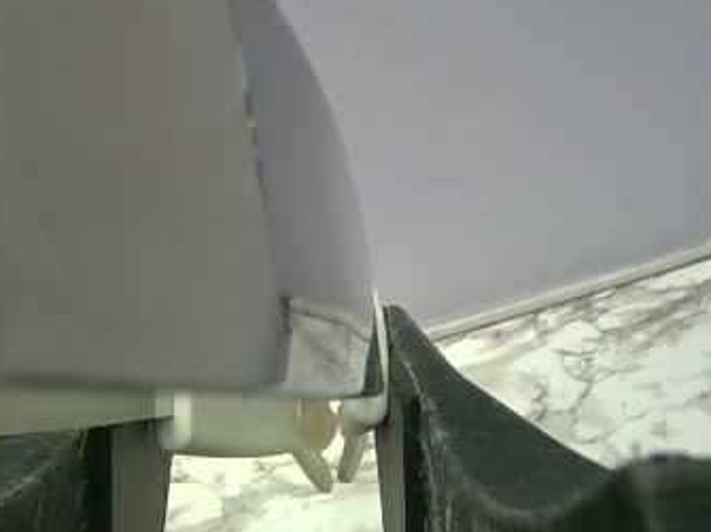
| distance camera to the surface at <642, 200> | 29.6 inches |
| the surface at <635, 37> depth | 26.1 inches |
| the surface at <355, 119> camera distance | 26.6 inches |
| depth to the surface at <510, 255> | 30.3 inches |
